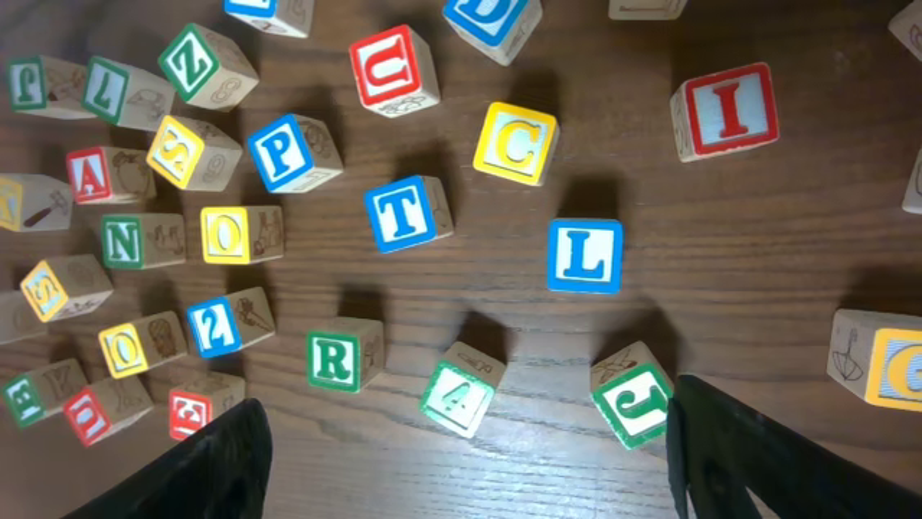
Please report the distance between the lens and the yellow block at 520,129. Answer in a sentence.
From the viewpoint of this photo, the yellow block at 520,129 is 19.7 centimetres away.
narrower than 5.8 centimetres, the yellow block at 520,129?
yes
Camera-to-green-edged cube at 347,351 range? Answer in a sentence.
The green-edged cube at 347,351 sits 23.2 centimetres from the camera.
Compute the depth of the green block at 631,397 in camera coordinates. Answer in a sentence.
The range from the camera to the green block at 631,397 is 19.7 centimetres.
